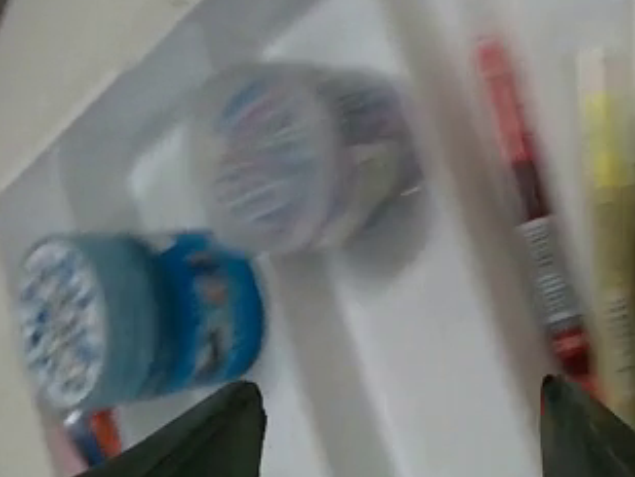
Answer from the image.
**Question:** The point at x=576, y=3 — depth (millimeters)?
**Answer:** 225 mm

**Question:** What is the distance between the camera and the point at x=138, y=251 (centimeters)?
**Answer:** 30.1 cm

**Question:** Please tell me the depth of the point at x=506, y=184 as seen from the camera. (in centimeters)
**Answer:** 24.0 cm

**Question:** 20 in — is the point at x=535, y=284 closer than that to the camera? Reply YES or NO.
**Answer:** YES

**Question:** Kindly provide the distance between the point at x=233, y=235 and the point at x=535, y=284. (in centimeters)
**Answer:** 9.6 cm

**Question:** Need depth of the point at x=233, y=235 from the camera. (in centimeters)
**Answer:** 26.4 cm

